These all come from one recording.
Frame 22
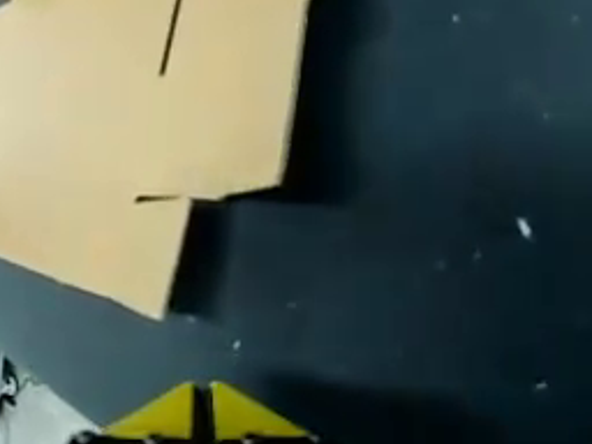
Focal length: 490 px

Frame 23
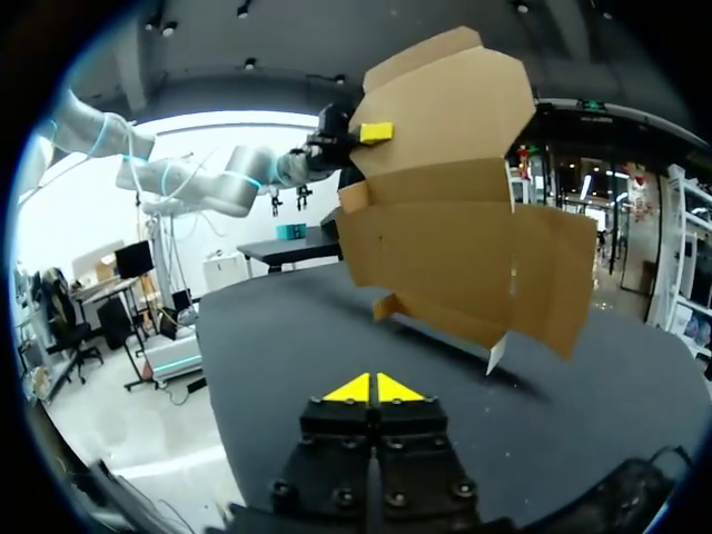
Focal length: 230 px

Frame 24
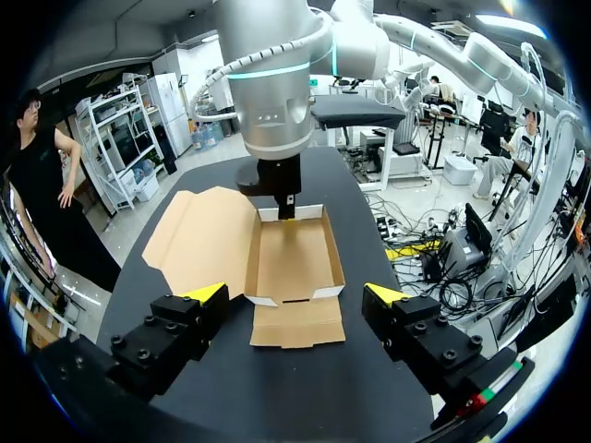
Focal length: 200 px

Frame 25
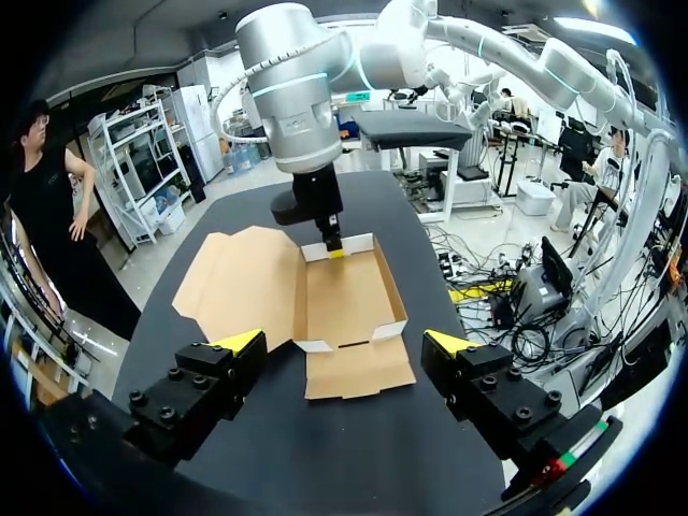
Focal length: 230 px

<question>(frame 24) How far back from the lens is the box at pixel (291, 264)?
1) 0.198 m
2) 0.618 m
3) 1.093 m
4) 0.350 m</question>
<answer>4</answer>
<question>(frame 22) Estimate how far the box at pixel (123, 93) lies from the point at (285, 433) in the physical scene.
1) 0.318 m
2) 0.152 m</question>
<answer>2</answer>
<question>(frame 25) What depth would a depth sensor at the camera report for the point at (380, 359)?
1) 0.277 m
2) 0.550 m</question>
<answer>1</answer>
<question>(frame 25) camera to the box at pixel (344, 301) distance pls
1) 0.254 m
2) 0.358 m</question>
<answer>2</answer>
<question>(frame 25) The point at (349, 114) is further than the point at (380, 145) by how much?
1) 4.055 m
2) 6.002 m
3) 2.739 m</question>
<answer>3</answer>
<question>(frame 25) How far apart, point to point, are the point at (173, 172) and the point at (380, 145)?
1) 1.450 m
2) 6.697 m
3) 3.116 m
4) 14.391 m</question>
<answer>3</answer>
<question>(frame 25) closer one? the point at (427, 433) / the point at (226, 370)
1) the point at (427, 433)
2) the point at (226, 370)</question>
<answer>2</answer>
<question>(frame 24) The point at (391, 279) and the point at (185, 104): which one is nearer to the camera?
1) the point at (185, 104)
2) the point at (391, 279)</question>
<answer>2</answer>
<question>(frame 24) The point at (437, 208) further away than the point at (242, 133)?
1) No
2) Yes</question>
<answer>2</answer>
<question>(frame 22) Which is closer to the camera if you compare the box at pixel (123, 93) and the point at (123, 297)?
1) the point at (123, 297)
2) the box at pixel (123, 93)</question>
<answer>1</answer>
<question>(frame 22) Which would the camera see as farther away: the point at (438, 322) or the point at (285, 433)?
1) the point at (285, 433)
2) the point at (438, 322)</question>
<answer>2</answer>
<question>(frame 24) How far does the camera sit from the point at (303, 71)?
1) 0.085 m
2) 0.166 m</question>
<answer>2</answer>
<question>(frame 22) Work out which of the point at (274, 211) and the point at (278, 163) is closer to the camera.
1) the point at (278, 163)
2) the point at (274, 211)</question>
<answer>1</answer>
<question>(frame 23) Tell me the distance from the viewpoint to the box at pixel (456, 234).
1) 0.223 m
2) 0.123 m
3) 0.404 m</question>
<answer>1</answer>
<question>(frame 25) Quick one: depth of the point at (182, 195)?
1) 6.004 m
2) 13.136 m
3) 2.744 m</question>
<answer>3</answer>
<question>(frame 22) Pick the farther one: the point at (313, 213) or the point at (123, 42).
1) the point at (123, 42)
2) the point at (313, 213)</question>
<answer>1</answer>
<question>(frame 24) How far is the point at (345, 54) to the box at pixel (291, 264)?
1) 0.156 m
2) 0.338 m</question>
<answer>2</answer>
